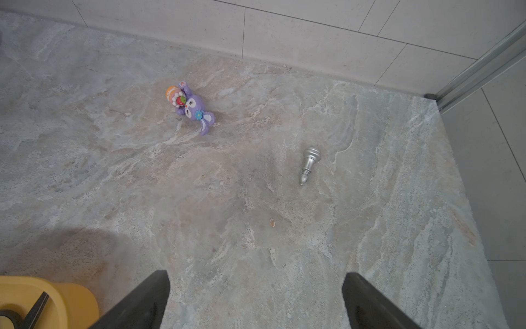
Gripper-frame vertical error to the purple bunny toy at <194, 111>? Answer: up by 3.8cm
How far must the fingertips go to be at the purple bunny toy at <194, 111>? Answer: 26.4cm
